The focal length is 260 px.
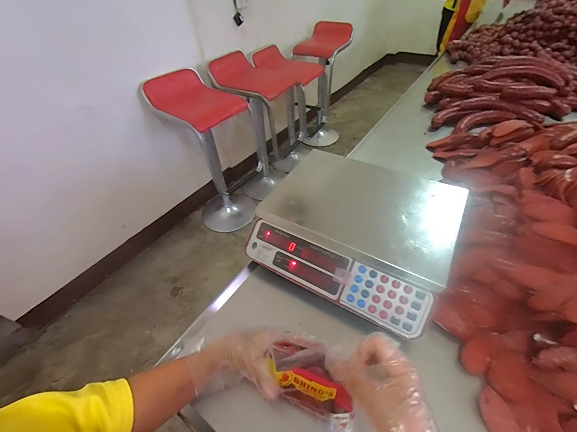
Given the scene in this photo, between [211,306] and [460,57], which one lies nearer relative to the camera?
[211,306]

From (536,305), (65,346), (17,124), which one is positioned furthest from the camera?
(65,346)

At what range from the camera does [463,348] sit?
16.11 inches

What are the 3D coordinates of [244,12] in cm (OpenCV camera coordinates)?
(-27.4, -127.0, 160.9)

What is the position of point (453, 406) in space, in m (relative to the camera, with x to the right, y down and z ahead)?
(0.239, 0.275, 0.373)

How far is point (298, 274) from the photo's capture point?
492 millimetres

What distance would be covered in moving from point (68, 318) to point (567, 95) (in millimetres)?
2389

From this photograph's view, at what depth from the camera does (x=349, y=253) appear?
45.0cm

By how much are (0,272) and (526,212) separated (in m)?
1.75

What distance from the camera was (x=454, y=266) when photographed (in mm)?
491

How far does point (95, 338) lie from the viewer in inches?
48.18

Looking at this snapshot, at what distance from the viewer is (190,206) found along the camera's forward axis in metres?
1.74

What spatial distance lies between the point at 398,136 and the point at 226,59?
44.28 inches

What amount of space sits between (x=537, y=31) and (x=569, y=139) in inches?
50.68

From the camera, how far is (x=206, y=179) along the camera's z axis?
168.6 cm

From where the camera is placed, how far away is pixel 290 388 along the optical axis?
330 millimetres

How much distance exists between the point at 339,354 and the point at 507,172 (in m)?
0.63

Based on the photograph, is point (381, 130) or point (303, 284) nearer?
point (303, 284)

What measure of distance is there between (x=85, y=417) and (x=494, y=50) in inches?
82.17

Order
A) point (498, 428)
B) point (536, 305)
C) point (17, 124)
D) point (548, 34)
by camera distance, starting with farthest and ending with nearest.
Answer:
1. point (548, 34)
2. point (17, 124)
3. point (536, 305)
4. point (498, 428)

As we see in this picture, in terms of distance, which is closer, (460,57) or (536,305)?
(536,305)

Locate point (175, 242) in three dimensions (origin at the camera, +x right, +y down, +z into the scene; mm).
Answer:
(-684, 159, 1557)

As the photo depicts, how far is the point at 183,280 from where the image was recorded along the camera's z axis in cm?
142.2
